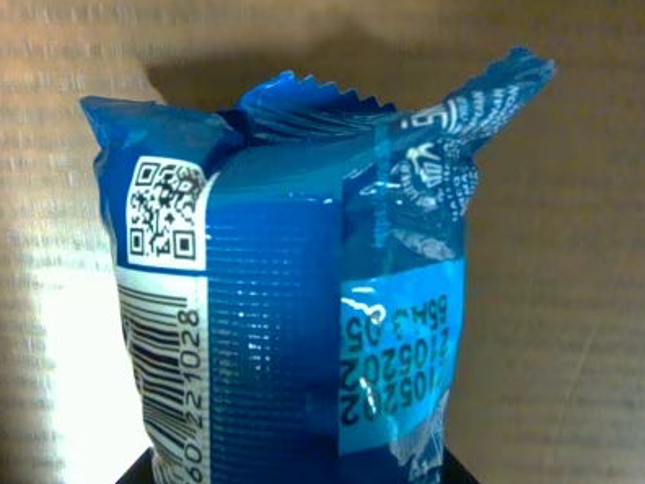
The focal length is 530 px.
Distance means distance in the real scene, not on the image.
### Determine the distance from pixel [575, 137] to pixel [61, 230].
9 centimeters

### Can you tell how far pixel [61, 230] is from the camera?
9 centimeters

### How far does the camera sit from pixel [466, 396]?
10 centimeters

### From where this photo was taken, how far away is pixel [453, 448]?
10 centimeters

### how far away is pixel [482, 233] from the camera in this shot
9 centimeters

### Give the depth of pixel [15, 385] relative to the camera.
9 centimeters

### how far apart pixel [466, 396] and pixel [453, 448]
1 centimeter

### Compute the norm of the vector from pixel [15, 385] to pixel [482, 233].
9 centimeters

